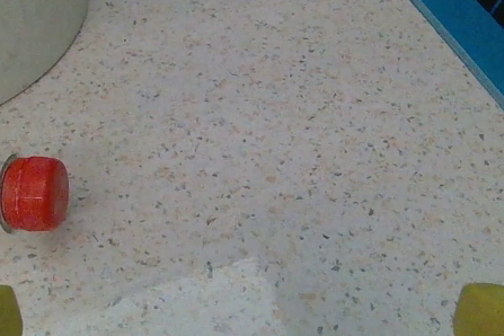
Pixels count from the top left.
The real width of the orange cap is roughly 2.6 cm.
